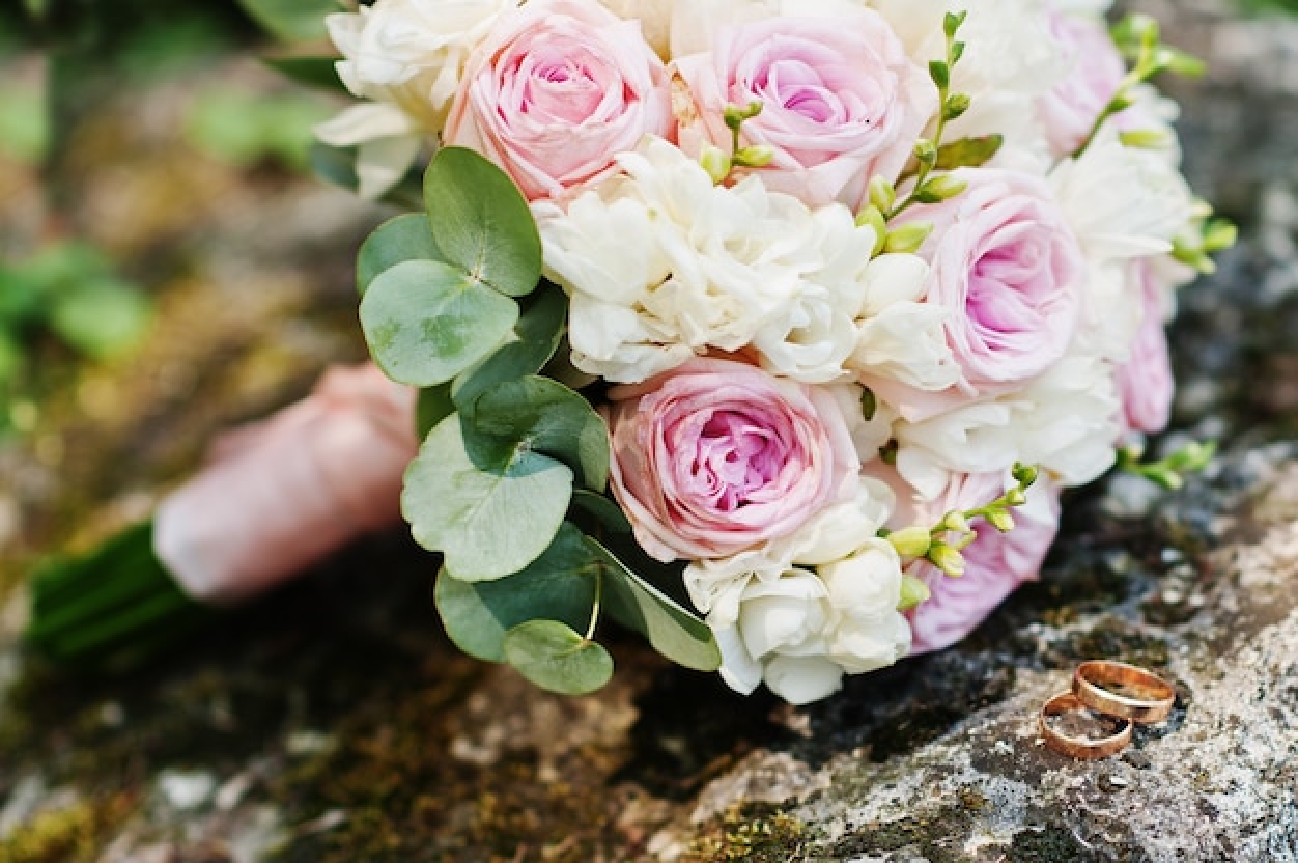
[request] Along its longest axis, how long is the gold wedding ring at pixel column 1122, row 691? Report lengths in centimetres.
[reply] Roughly 2.0 centimetres.
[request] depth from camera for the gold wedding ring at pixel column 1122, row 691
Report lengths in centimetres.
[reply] Roughly 38.7 centimetres.
